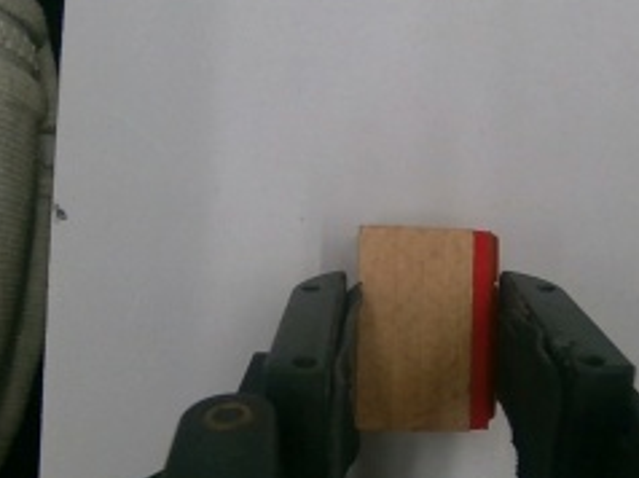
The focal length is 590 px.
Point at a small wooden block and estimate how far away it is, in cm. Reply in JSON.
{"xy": [417, 328], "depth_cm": 8.8}
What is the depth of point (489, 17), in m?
0.119
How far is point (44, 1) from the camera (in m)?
0.138
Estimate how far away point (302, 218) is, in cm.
11.9
